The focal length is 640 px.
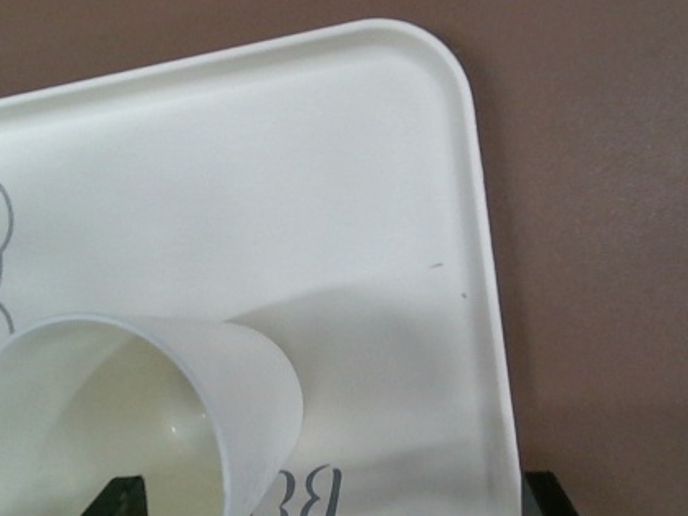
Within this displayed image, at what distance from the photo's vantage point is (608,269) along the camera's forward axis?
19.4 centimetres

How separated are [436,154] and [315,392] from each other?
8.9 cm

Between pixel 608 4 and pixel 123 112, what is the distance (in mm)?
170

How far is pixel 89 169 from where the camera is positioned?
0.23 m

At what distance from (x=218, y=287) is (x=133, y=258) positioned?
0.03m

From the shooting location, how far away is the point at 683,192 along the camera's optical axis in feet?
0.62

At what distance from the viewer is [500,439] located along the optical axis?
19.9cm

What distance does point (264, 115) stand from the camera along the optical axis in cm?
22.0

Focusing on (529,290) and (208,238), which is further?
(208,238)

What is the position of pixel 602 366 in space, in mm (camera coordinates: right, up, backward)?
(81, -34, -194)

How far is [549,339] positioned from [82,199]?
171 millimetres

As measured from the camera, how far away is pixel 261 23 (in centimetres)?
22.5

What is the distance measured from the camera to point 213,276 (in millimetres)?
223

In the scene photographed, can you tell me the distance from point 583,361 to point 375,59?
0.12 metres

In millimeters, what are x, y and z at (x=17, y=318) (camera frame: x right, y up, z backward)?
(-122, -23, -241)

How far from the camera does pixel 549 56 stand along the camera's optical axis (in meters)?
0.20

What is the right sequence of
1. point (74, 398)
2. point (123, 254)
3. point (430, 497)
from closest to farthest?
point (74, 398), point (430, 497), point (123, 254)

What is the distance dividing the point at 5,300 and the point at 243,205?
0.10 meters

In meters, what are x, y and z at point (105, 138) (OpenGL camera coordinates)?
(-0.086, 0.043, -0.234)

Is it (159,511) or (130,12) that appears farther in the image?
(130,12)

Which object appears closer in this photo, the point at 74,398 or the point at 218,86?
the point at 74,398

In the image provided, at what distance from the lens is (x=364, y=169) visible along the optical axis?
21.1 cm

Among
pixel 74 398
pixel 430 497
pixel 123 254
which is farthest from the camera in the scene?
pixel 123 254
